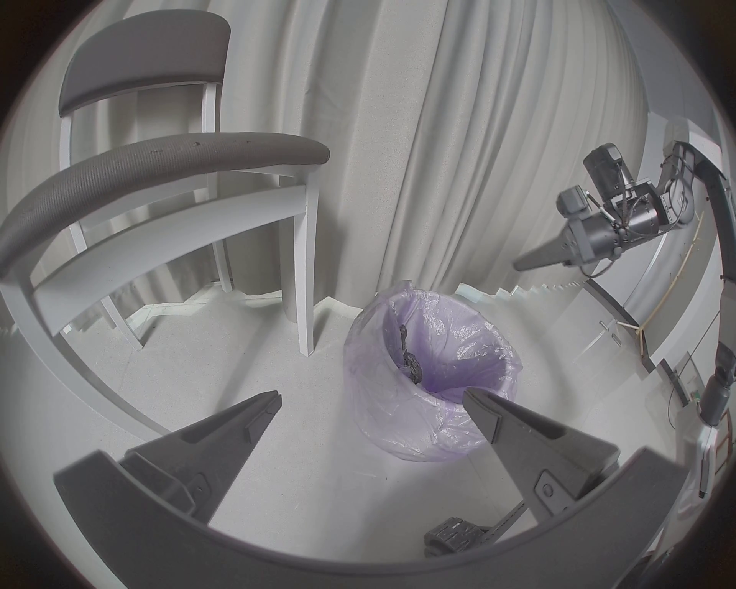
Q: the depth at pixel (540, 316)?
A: Approximately 86.0 centimeters
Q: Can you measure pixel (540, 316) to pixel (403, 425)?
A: Approximately 110.6 centimeters
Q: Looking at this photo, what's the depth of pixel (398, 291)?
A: Approximately 34.6 centimeters
